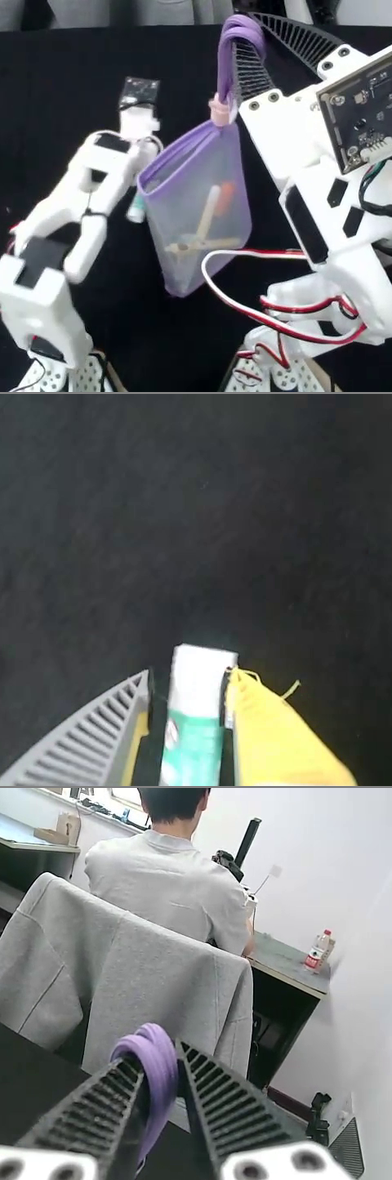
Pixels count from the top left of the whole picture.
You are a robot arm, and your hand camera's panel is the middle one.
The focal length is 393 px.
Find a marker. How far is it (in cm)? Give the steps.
Pixel: (193, 750)
Edges: (166, 726), (222, 734)
Size in pixels = √((222 - 166)² + (734 - 726)²) = 57 px
True size ≈ 1.9 cm
Distance from the camera = focal length · true size / size in pixels = 393 · 1.9 / 57 = 13.1 cm
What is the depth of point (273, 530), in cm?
15.6
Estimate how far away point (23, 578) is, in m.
0.154
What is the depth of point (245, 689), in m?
0.123
